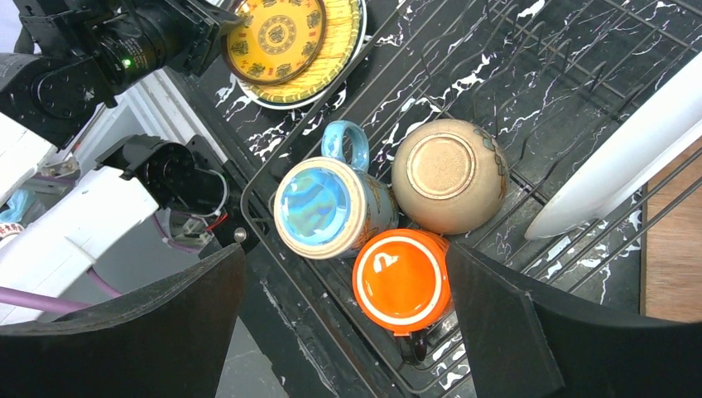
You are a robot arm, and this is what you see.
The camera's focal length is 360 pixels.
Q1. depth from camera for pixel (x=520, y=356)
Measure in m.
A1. 0.085 m, roughly.

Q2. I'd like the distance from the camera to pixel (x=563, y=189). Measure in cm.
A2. I'd estimate 19.3 cm.

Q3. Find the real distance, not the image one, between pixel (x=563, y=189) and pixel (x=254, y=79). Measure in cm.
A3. Approximately 40.2 cm.

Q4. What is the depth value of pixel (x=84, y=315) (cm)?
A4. Somewhere near 7.6 cm.

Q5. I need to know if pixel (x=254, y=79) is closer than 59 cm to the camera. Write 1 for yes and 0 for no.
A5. 1

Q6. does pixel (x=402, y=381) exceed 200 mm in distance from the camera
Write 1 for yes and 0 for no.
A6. 1

